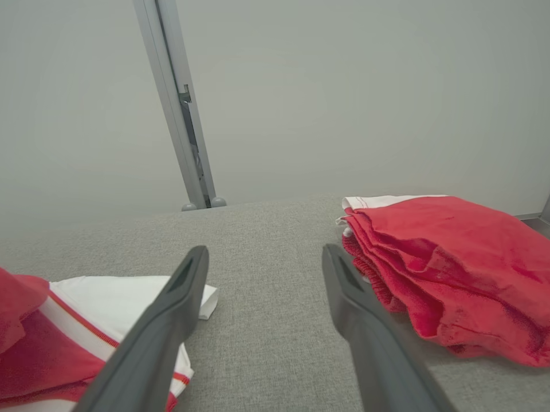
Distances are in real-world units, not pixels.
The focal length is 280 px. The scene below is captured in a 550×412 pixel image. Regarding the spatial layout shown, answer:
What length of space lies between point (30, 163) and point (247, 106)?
50.2 cm

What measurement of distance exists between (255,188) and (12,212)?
599mm

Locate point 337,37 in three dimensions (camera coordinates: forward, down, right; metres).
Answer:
(0.585, -0.328, 0.120)

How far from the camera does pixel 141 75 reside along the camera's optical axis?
1.857ft

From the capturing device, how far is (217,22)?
1.805ft

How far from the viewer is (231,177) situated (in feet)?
2.282

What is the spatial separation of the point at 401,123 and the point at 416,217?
49.1 centimetres

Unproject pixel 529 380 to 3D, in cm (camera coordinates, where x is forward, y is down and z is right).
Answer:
(16.1, 10.3, 15.1)

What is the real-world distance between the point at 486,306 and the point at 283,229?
20.1 cm

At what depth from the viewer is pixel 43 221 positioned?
0.673 metres

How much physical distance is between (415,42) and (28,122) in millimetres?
810

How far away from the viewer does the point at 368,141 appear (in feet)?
2.262

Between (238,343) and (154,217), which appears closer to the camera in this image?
(238,343)

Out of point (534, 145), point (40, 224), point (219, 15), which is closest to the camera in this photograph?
point (219, 15)

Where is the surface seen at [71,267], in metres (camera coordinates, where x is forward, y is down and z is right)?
(0.284, 0.065, -0.216)

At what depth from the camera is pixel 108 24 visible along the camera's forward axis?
0.522 meters

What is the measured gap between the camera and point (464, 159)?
73.8 cm

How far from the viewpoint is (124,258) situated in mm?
290

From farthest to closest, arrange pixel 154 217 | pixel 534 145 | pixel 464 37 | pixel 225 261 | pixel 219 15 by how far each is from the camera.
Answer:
pixel 534 145 → pixel 464 37 → pixel 219 15 → pixel 154 217 → pixel 225 261

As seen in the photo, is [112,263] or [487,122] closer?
[112,263]

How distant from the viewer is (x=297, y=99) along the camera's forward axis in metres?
0.629

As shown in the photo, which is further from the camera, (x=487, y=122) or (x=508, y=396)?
(x=487, y=122)

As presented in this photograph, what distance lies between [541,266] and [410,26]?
1.803 feet
